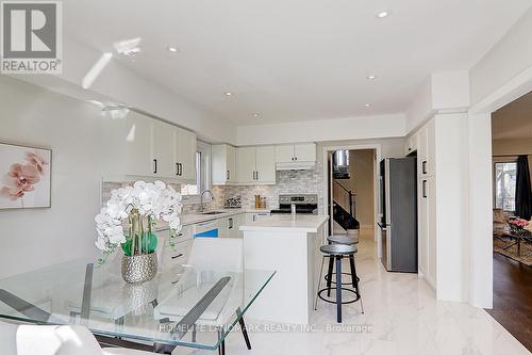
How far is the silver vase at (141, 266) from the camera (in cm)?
178.4
